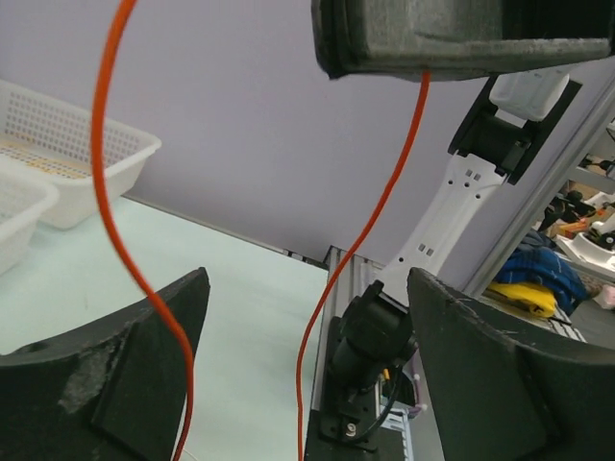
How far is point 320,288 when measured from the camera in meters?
0.65

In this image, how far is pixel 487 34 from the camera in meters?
0.08

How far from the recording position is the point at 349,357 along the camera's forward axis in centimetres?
45.2

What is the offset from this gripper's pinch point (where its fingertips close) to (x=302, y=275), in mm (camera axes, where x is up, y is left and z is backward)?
(-56, 13, -514)

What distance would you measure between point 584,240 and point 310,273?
0.95 meters

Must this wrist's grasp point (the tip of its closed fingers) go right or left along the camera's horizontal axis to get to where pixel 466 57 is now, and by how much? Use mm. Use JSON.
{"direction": "right", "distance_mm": 32}

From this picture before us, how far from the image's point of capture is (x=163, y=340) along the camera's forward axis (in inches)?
4.16

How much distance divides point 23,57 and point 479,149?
77.8cm

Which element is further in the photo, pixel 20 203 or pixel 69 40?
pixel 69 40

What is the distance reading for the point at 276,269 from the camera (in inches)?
25.64

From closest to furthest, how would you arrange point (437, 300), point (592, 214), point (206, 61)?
point (437, 300), point (206, 61), point (592, 214)

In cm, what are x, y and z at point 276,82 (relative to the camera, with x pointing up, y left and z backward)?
(26.0, 5.9, -64.3)

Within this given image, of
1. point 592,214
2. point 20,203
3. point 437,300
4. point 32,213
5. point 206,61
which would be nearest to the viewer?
point 437,300

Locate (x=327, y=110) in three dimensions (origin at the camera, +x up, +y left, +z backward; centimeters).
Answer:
(21.4, -2.9, -65.7)

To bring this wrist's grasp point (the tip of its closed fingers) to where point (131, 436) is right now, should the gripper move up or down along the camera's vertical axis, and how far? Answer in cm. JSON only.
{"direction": "down", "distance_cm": 2.9}

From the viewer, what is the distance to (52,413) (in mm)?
61

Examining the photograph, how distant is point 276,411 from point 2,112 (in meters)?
0.73

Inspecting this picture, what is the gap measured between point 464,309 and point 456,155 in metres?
0.38

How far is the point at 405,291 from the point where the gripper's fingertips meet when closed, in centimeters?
29.5

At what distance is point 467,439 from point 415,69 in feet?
0.29

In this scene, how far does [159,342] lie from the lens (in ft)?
0.34

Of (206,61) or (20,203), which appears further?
(206,61)

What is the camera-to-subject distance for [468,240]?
72.2cm

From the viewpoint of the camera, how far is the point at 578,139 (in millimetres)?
601

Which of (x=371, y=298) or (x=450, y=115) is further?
(x=450, y=115)

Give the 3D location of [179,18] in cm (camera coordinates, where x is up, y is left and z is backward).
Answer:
(35.3, 21.6, -61.1)

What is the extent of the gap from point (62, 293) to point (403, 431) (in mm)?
455
